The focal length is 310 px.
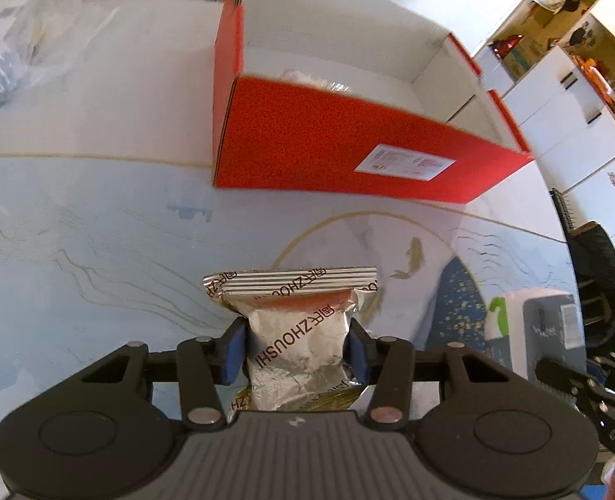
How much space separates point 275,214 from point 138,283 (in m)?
0.12

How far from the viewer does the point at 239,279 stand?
0.15 metres

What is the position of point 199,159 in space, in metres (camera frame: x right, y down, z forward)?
(-0.087, -0.074, 0.233)

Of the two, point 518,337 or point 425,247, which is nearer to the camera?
point 518,337

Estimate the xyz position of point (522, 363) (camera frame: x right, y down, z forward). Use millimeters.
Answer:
(158, 82, 176)

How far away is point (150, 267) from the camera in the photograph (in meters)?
0.19

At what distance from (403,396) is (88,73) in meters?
0.37

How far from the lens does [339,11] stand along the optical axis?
0.900ft

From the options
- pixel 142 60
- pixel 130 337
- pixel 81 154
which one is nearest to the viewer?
pixel 130 337

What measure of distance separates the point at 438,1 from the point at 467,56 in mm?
862

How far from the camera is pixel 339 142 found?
0.637 feet

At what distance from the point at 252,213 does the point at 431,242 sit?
174mm

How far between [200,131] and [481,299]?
12.60 inches

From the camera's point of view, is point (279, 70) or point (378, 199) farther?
point (279, 70)

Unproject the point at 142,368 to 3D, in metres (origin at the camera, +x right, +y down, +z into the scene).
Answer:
(-0.049, 0.036, 0.079)

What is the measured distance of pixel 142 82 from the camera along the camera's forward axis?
0.792ft

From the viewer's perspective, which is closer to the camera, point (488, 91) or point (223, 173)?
point (223, 173)

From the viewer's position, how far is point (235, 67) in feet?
0.45

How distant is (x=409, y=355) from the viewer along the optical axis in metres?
0.09

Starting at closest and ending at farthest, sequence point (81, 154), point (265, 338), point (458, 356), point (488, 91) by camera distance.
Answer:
1. point (458, 356)
2. point (265, 338)
3. point (81, 154)
4. point (488, 91)

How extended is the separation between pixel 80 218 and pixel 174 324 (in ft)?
0.35

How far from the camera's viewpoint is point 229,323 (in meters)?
0.20

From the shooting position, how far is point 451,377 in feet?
0.24
